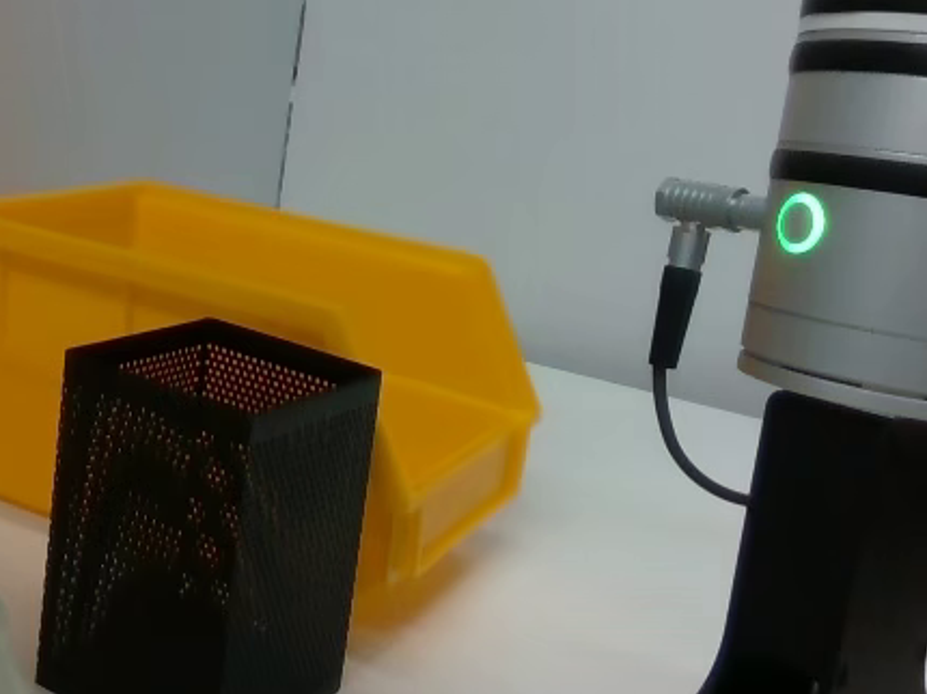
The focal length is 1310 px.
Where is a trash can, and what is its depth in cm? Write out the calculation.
Pixel: (248, 345)
Edge pixels: (50, 521), (356, 555)
Size in the image = sqrt((356 - 50)^2 + (555 - 521)^2) = 308 px
Actual size: about 9.6 cm
Distance from the camera = focal length * actual size / size in the image = 1310 * 9.6 / 308 = 40.8 cm
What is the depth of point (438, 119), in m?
0.87
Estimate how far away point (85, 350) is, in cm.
39.4
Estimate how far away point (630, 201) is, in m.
0.83
